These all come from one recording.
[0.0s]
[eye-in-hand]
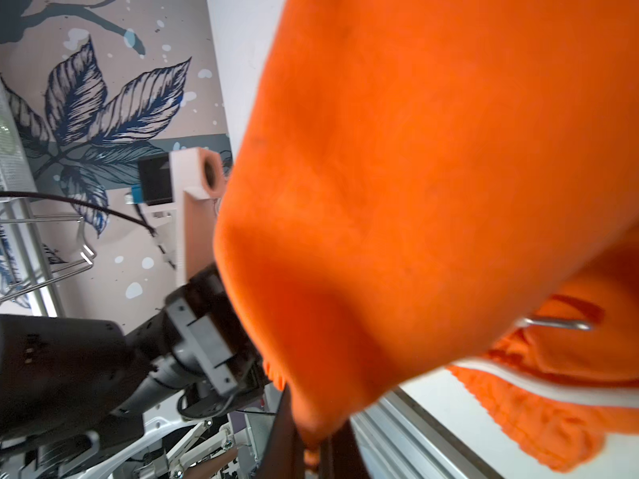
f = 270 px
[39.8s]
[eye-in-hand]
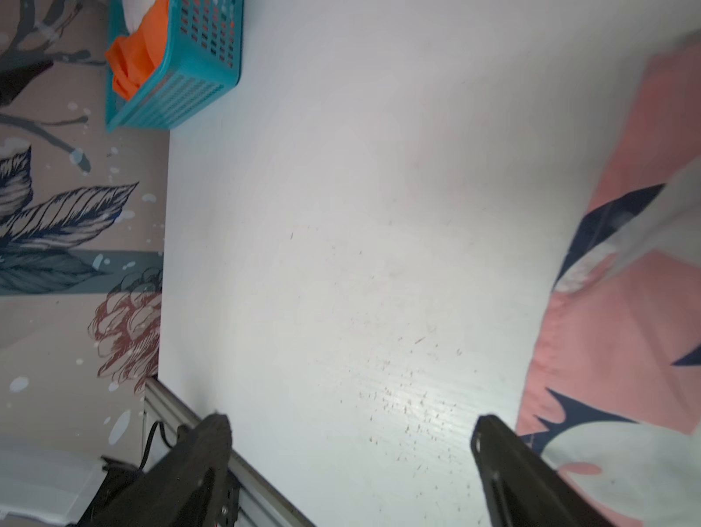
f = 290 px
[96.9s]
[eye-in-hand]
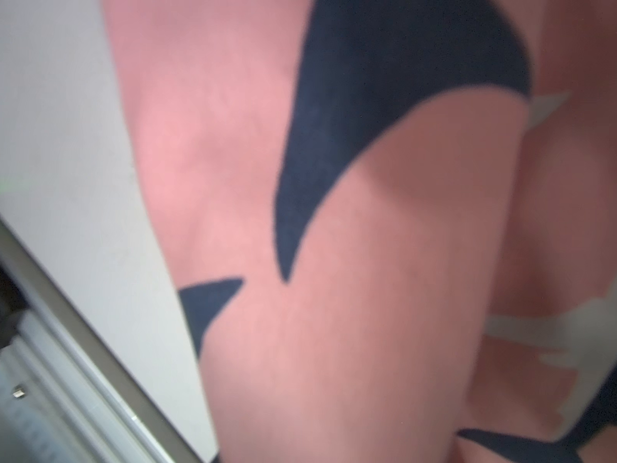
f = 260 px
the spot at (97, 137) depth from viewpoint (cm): 13.3
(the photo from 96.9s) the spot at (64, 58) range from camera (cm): 12.9
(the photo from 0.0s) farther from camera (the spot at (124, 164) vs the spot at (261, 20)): spot at (124, 164)
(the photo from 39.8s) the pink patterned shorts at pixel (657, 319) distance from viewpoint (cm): 15.1
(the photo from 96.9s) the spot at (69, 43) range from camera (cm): 12.6
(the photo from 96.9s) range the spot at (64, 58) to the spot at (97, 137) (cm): 3.8
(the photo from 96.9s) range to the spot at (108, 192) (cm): 13.9
